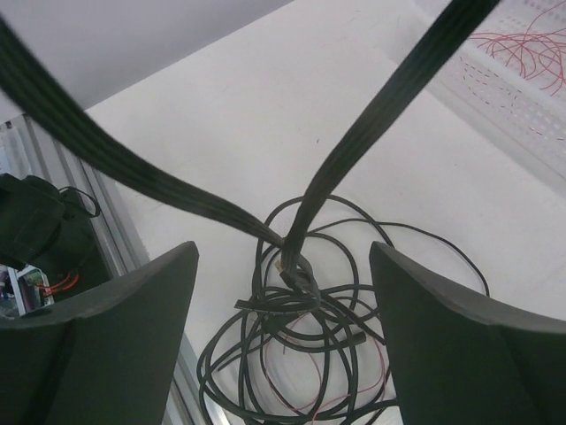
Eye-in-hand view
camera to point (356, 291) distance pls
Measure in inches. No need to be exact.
approximately 15 inches

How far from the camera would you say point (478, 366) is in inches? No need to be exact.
approximately 3 inches

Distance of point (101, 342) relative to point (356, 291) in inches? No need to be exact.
approximately 13 inches

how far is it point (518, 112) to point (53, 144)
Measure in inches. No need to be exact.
approximately 26 inches

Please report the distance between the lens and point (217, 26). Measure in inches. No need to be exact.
approximately 26 inches

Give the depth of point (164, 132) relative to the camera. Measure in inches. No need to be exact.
approximately 20 inches

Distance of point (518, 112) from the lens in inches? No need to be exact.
approximately 16 inches

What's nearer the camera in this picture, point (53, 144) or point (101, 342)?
point (101, 342)

